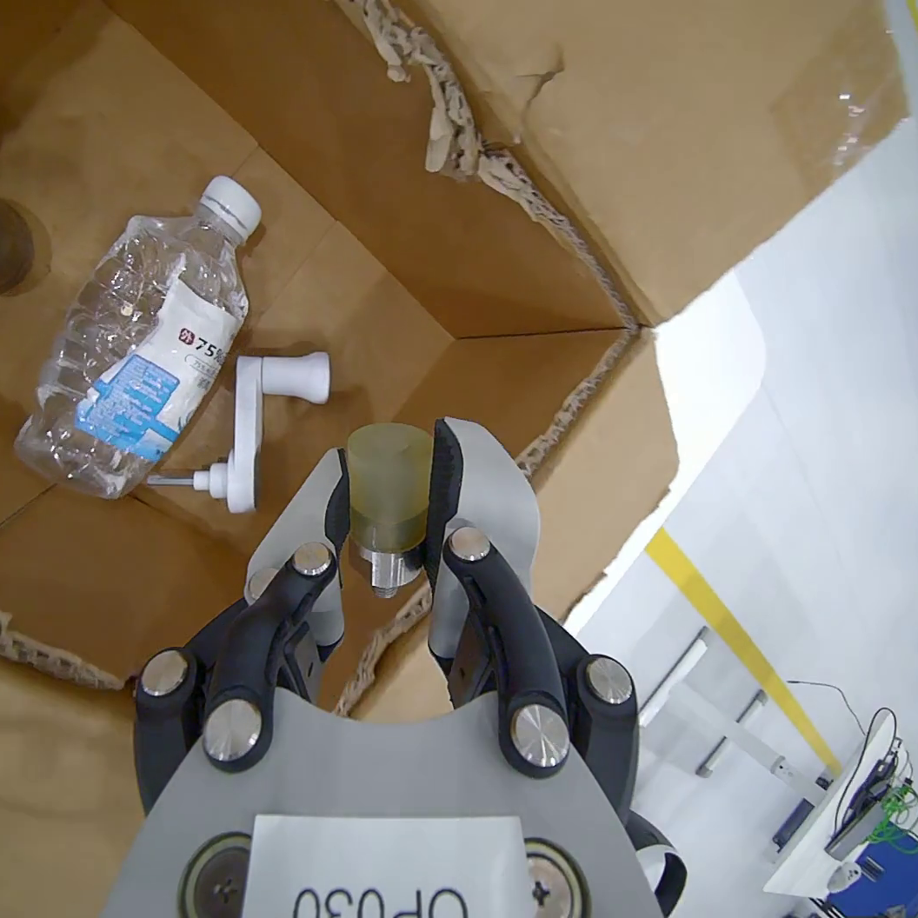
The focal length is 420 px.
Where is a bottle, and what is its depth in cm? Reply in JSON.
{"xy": [147, 335], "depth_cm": 21.9}
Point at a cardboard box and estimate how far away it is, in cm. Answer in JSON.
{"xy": [630, 148], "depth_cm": 13.0}
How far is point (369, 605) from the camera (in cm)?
20.4
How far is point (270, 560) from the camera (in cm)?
9.1
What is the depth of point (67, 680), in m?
0.138
